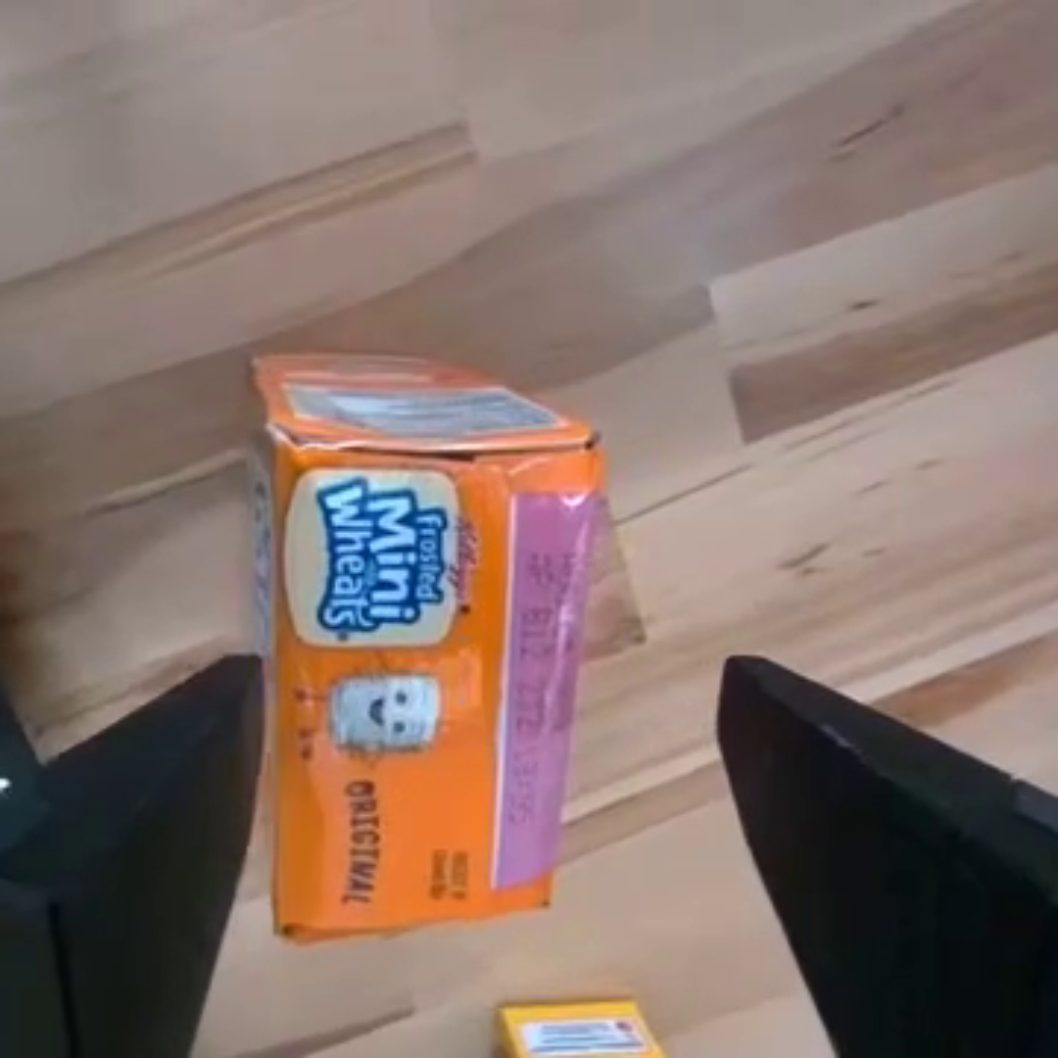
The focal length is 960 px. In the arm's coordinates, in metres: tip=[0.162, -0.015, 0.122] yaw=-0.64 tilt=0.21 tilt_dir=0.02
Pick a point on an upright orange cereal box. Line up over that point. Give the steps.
Upright orange cereal box: pixel (409, 636)
Where the gripper would land: (481, 666)
Offset right in the image: about -0.009 m
Offset up in the image: about 0.005 m
Image right, in the arm's axes = (cos(yaw), sin(yaw)) = (cos(-0.64), sin(-0.64)) = (0.802, -0.597)
Image up, in the arm's axes = (-sin(yaw), cos(yaw)) = (0.597, 0.802)
Move = offset right * image right + offset up * image up = -0.009 * (0.802, -0.597) + 0.005 * (0.597, 0.802) = (-0.004, 0.009) m
Target = tip + move = (0.162, -0.015) + (-0.004, 0.009) = (0.158, -0.006) m
Distance to move = sqrt((-0.004)^2 + 0.009^2) = 0.010 m
Lined up before moving (within 0.02 m)? 0.010 < 0.02, so yes
